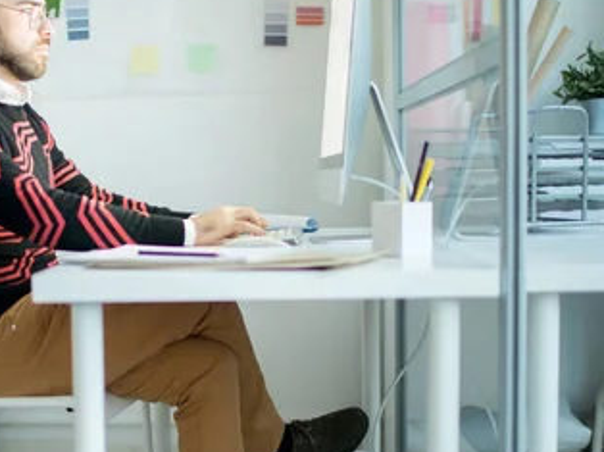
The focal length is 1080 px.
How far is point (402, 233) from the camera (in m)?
1.483
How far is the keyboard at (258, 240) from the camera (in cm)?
177.1
